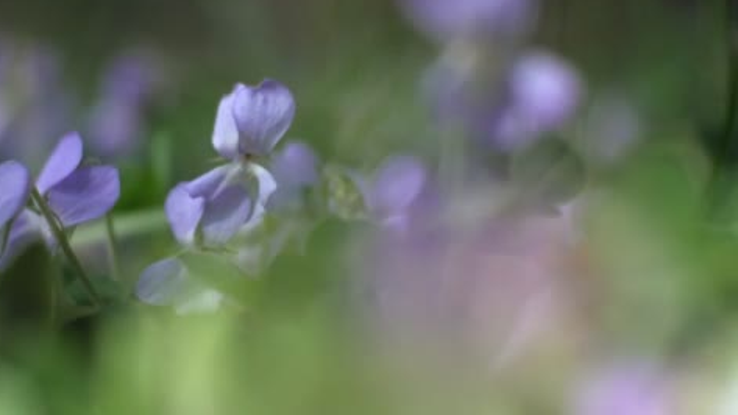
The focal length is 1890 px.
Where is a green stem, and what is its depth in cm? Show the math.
Location: (64, 244)
Edges: (33, 189), (99, 303)
Size in the image = sqrt((99 - 33)**2 + (303 - 189)**2) = 132 px
Actual size ~ 1.8 cm
Distance = focal length * actual size / size in the image = 1890 * 1.8 / 132 = 25.8 cm
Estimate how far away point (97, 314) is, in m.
0.27
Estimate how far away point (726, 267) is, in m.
0.25
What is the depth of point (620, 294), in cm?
24.0
